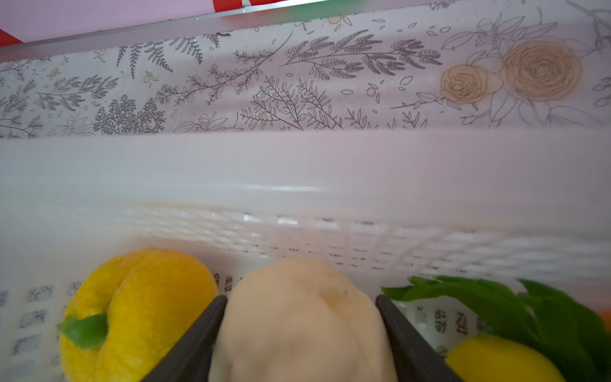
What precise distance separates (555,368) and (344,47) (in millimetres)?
190

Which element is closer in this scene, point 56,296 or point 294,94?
point 56,296

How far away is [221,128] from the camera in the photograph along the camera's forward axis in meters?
0.173

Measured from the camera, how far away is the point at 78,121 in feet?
0.687

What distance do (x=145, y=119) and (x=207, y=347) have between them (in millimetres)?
194

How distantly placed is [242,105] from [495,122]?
17.2cm

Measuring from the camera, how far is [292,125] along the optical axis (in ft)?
0.529

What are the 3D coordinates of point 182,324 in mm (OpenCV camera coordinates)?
(-56, 57, 101)

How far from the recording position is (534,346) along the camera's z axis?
88 millimetres

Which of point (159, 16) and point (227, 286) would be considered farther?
point (159, 16)

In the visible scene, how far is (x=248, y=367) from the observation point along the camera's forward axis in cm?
6.6

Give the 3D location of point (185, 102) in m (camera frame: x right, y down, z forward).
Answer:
(-0.103, -0.071, 0.185)

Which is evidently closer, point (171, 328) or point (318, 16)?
point (171, 328)

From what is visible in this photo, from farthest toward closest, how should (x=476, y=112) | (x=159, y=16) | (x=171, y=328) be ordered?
(x=159, y=16)
(x=476, y=112)
(x=171, y=328)

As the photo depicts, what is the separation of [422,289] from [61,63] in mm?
386

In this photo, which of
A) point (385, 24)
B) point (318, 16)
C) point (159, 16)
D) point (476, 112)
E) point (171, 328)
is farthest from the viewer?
point (159, 16)

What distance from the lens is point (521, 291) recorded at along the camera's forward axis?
0.294ft

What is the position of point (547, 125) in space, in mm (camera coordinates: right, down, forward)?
(140, -35, 127)

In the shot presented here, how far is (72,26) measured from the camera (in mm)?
241

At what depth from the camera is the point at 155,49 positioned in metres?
0.204

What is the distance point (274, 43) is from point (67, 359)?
21.3 cm

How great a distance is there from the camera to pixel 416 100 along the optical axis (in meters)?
0.145

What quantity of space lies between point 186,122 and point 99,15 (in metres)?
0.179
